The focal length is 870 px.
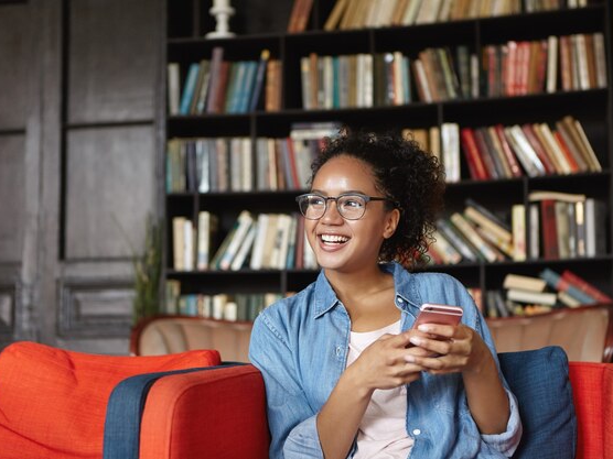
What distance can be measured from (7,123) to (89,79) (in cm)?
52

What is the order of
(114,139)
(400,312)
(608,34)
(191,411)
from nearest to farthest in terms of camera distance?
(191,411) < (400,312) < (608,34) < (114,139)

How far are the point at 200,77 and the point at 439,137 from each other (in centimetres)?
120

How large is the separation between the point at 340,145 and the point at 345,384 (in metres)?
0.61

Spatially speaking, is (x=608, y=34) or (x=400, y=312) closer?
(x=400, y=312)

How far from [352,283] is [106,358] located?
612 mm

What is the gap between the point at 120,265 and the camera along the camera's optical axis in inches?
180

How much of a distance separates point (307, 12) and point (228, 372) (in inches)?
113

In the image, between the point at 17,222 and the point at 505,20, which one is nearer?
the point at 505,20

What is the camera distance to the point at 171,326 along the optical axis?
126 inches

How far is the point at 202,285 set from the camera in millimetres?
4372

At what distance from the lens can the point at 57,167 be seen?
461cm

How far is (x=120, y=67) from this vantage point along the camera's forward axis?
15.3 ft

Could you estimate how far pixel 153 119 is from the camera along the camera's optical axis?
4589mm

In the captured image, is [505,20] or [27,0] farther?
[27,0]

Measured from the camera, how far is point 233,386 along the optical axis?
1621 mm

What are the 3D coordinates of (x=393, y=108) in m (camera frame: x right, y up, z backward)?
(0.39, 0.55, -3.98)

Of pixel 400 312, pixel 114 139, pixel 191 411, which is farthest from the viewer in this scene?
pixel 114 139

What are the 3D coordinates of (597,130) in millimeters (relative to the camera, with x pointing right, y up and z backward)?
(1361, 465, -4086)

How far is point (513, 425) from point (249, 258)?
2.61 m

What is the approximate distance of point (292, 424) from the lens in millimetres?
1695

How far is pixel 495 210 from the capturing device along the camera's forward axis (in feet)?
13.7

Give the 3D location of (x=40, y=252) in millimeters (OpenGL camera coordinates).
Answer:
(-1398, -122, -4606)
